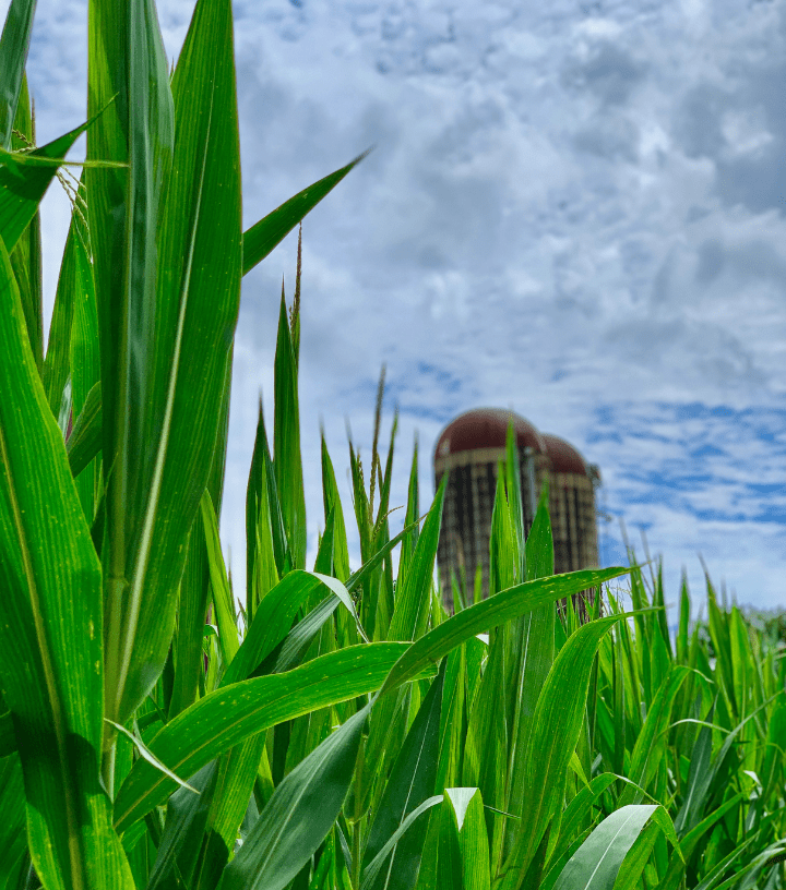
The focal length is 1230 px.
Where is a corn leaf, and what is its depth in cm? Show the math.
Pixel: (250, 717)
Endpoints: (115, 802), (405, 645)
Apparent size = sqrt((405 - 115)**2 + (802 - 645)**2) = 330 px
Physical size ~ 47.6 cm
Distance from the camera = focal length * physical size / apparent size = 1230 * 47.6 / 330 = 177.4 cm
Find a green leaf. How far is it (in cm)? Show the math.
Pixel: (530, 656)
Endpoints: (507, 852), (546, 482)
Apparent size = sqrt((546 - 507)**2 + (852 - 482)**2) = 372 px
Physical size ~ 56.7 cm
Distance from the camera = focal length * physical size / apparent size = 1230 * 56.7 / 372 = 187.5 cm
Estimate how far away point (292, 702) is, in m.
1.78
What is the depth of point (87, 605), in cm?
176.2
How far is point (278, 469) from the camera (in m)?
1.88
